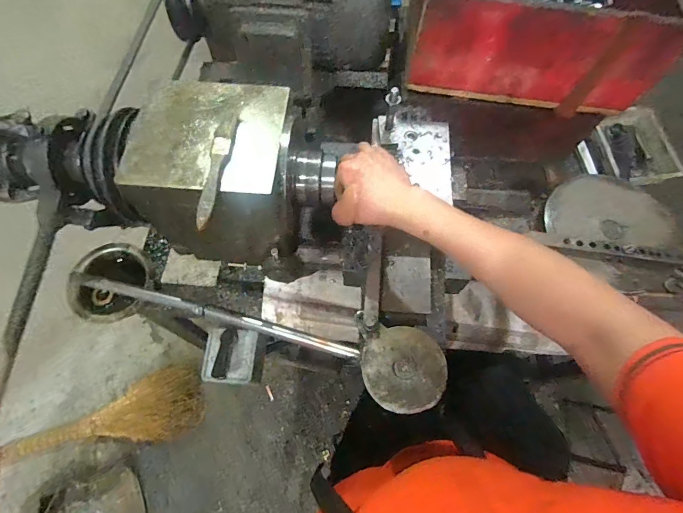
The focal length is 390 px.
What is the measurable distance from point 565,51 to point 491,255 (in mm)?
397

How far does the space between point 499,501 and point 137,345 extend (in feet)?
4.59

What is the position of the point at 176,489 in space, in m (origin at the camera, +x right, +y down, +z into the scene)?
(-0.505, 0.714, 1.184)

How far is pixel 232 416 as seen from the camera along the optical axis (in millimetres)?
1261

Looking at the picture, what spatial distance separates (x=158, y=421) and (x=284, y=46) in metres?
1.16

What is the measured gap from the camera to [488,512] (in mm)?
274

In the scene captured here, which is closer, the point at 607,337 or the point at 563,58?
the point at 607,337

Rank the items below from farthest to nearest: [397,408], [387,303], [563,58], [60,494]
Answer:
[60,494]
[563,58]
[387,303]
[397,408]

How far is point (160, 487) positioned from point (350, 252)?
3.657 ft

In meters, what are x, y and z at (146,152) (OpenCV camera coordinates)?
(-0.217, -0.115, 0.430)

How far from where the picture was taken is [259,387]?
130.0 cm

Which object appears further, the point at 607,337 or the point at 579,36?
the point at 579,36

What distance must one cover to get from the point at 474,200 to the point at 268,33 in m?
0.41

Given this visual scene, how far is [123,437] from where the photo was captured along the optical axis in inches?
48.08

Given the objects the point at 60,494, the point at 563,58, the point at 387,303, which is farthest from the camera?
the point at 60,494

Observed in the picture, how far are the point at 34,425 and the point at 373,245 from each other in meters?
1.39

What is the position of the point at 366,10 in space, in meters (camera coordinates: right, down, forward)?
(0.041, -0.395, 0.620)

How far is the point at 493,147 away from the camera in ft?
2.66

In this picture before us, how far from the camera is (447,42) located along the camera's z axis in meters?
0.55

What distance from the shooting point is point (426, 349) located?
468 millimetres

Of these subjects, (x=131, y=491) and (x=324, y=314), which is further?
(x=131, y=491)

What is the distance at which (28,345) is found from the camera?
127.8 cm

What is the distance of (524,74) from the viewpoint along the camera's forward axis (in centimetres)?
59.1
